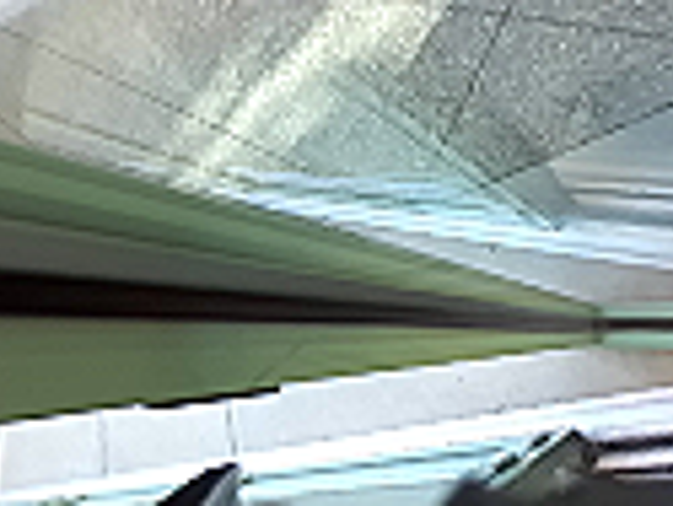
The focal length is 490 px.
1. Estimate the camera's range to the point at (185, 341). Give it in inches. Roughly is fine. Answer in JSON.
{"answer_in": 7}
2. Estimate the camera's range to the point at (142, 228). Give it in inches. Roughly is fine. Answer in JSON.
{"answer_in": 6}
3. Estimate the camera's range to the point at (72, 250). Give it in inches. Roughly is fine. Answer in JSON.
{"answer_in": 5}
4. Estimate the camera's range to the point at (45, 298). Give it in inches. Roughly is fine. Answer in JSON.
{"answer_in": 5}
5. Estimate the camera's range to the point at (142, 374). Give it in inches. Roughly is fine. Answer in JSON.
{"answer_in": 6}
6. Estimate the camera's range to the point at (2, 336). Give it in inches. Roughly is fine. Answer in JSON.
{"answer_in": 5}
